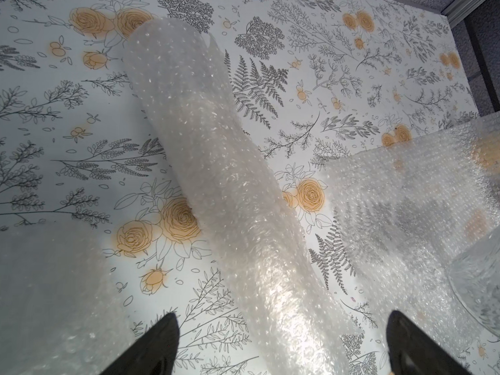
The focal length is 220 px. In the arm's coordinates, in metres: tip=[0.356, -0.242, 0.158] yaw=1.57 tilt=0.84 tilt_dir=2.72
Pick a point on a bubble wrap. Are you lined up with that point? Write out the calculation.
Bubble wrap: at (297, 322)
Spot straight below the gripper: (220, 289)
Gap right in the image ≈ 0.048 m
Gap up in the image ≈ -0.019 m
Image right, in the arm's axes = (cos(yaw), sin(yaw)) = (cos(1.57), sin(1.57)) = (0.001, 1.000)
Image up, in the arm's axes = (-sin(yaw), cos(yaw)) = (-1.000, 0.001)
Move = gap right × image right + gap up × image up = 0.048 × (0.001, 1.000) + (-0.019) × (-1.000, 0.001) = (0.019, 0.048) m
Goal = tip + move = (0.356, -0.242) + (0.019, 0.048) = (0.375, -0.194) m
Length of the move = √(0.019² + 0.048²) = 0.052 m
Lined up (within 0.02 m)? 0.052 ≥ 0.02, so no
